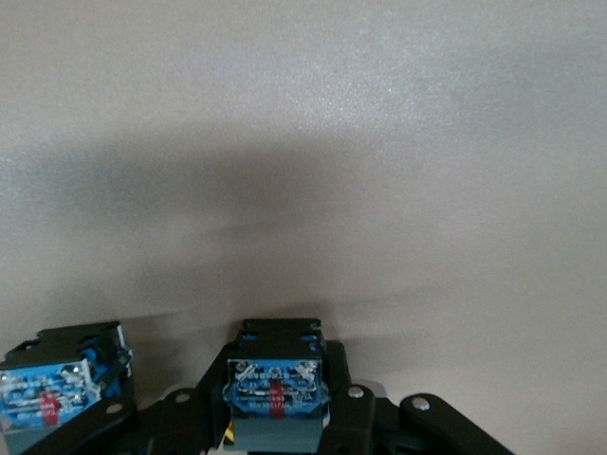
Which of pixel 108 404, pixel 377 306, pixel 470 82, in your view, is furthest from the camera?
pixel 377 306

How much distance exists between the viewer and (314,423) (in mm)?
127

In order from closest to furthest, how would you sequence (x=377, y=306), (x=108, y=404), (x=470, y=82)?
(x=108, y=404)
(x=470, y=82)
(x=377, y=306)

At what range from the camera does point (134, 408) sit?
0.356 ft

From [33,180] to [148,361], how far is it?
8.3 centimetres

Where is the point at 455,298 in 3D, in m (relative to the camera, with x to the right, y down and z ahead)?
(0.062, 0.028, 0.151)

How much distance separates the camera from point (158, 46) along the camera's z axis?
123 millimetres

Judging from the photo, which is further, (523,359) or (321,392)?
(523,359)

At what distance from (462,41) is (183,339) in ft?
0.507

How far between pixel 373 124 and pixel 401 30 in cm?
3.2

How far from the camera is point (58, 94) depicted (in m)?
0.126

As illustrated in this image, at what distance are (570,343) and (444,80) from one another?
12.5 centimetres

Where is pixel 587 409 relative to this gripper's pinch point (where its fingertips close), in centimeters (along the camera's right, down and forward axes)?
(14.0, 2.3, 0.3)

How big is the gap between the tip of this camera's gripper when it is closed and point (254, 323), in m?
0.031

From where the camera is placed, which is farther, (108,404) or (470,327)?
(470,327)

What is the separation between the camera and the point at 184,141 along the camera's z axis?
131mm

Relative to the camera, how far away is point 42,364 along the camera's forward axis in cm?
12.1

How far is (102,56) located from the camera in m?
0.123

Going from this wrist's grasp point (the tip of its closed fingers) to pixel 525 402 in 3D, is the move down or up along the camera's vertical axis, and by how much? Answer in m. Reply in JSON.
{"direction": "down", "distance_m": 0.019}

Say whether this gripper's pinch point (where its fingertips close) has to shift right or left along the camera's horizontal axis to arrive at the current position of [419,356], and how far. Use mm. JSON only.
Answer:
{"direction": "right", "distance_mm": 60}

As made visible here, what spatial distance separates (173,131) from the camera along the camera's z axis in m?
0.130

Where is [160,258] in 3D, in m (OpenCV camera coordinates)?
(-0.056, 0.011, 0.142)

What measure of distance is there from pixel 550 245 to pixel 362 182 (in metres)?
0.081

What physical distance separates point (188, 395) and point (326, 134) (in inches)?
3.90

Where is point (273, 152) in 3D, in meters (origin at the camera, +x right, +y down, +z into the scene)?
(-0.012, -0.028, 0.133)

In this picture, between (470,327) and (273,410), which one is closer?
(273,410)

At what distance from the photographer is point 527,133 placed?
0.135 m
